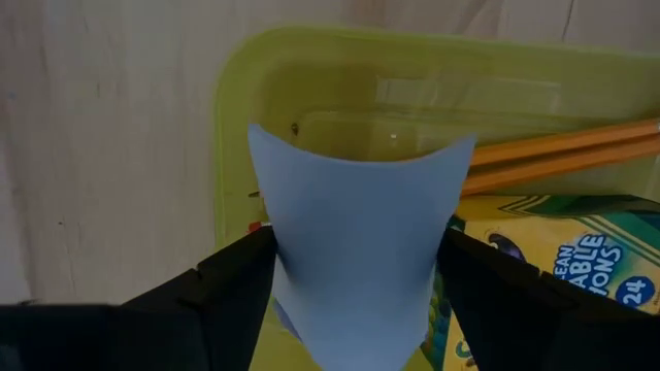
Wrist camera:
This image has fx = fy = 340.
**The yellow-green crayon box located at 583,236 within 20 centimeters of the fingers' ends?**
yes

